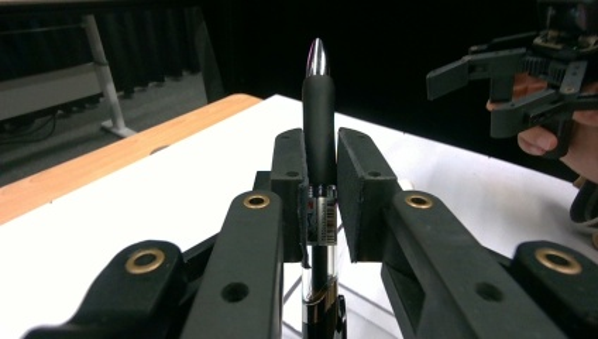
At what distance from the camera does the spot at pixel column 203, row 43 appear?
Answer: 140.9 cm
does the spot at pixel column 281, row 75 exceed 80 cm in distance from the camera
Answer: Yes
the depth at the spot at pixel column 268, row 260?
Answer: 5.7 cm
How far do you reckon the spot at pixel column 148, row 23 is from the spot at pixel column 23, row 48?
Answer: 79.4 cm
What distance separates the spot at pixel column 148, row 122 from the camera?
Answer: 189.6 cm
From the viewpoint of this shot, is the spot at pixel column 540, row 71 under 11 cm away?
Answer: No
